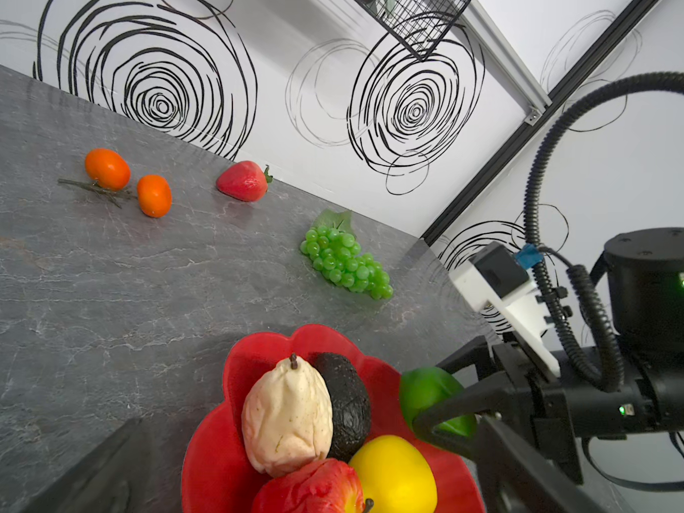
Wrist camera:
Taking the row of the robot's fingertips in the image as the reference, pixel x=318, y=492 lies below it.
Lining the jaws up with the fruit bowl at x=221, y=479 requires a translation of 5.6 centimeters left and 13.0 centimeters down.
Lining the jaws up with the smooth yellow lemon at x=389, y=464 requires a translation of 5.7 centimeters right and 16.1 centimeters down.
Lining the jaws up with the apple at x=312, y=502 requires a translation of 0.0 centimeters right and 11.9 centimeters down.
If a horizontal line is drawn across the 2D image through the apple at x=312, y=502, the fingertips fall above it.
